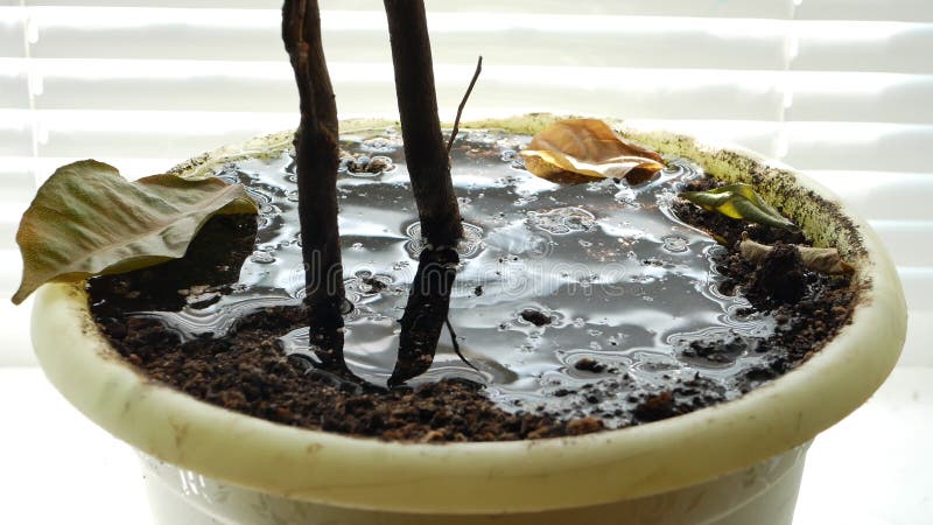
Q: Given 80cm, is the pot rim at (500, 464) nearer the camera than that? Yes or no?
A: yes
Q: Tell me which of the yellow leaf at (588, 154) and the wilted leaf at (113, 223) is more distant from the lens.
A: the yellow leaf
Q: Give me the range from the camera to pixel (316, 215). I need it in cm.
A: about 44.9cm
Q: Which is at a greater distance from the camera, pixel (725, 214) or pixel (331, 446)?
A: pixel (725, 214)
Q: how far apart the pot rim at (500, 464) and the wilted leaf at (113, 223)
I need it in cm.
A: about 16.0cm
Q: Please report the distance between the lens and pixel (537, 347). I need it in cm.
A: about 43.9cm
